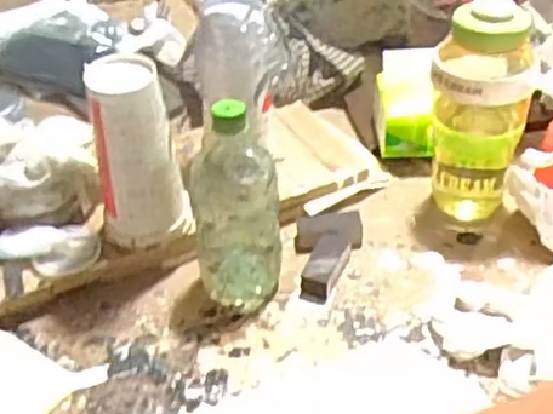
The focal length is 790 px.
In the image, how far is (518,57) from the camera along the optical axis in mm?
745

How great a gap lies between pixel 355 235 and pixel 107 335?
0.854 feet

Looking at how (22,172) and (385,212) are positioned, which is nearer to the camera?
(22,172)

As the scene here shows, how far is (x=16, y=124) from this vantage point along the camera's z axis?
80.1 cm

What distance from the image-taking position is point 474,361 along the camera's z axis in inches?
26.22

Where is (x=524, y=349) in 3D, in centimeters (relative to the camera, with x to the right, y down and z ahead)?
(21.2, 12.2, 66.4)

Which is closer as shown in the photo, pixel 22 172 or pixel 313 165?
pixel 22 172

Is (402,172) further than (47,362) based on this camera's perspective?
Yes

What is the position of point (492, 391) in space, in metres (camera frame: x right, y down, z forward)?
(0.180, 0.154, 0.646)

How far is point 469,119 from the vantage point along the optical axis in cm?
80.2

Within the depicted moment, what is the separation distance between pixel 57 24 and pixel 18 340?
468 mm

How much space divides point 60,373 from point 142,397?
0.078 metres

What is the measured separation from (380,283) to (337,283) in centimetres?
4.2

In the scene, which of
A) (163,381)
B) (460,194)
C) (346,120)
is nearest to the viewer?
(163,381)

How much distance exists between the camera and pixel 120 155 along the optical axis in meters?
0.704

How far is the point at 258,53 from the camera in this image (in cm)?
77.3

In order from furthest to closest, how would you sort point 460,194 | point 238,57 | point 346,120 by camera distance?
point 346,120 → point 460,194 → point 238,57

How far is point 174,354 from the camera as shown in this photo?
27.84 inches

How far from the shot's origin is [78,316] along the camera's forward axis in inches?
29.45

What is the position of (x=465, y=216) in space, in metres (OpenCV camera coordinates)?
(0.204, 0.010, 0.845)

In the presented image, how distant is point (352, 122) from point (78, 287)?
15.32 inches

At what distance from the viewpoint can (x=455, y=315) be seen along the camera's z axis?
69.7cm

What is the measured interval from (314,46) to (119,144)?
35.5cm
